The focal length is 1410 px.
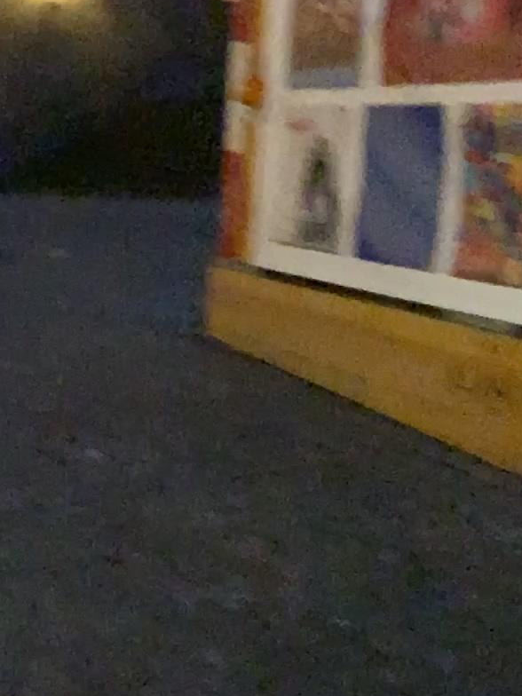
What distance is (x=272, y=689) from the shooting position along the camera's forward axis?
2985 mm

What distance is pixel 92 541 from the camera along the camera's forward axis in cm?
386

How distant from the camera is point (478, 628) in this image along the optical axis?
3.31m

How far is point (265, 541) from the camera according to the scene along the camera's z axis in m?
3.89
